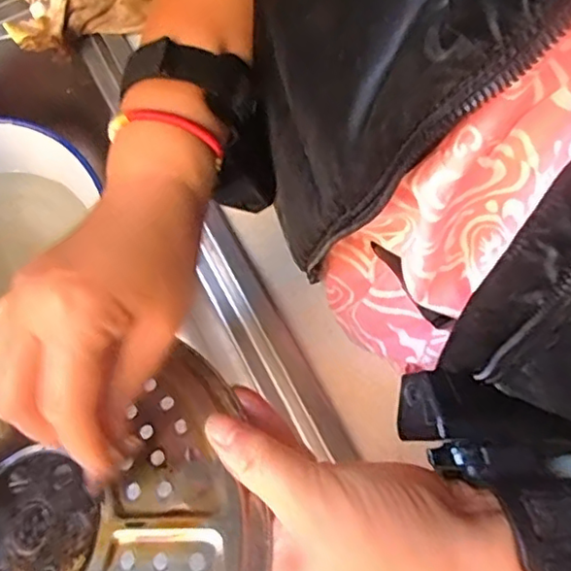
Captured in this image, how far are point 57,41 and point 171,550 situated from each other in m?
0.394

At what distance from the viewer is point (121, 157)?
27.7cm

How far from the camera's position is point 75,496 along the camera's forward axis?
0.900 ft

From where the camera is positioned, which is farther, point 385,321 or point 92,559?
point 385,321

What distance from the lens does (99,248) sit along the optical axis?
238 millimetres

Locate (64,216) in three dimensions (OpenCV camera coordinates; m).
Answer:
(-0.253, -0.079, 0.654)

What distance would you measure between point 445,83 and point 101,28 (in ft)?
1.315

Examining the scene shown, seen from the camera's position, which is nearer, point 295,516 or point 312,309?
point 295,516

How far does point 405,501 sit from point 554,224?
0.393 ft

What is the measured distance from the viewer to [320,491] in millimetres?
254

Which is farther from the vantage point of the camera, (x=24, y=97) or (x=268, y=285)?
(x=24, y=97)

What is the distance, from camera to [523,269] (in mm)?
210

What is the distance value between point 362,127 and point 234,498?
16.3 centimetres

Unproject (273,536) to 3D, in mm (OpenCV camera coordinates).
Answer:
(-7, 97, 262)

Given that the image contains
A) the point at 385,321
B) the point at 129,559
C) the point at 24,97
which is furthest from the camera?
the point at 24,97

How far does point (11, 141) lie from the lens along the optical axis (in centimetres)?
55.4

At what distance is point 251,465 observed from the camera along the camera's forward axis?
0.262 meters

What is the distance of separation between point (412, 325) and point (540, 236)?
163 mm

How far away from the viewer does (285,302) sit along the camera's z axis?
45.9 centimetres

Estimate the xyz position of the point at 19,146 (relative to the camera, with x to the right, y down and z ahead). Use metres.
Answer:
(-0.267, -0.139, 0.556)

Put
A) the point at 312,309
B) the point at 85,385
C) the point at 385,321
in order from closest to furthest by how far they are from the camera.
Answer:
the point at 85,385 → the point at 385,321 → the point at 312,309

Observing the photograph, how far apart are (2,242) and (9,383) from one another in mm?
443

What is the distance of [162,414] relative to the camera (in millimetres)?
291
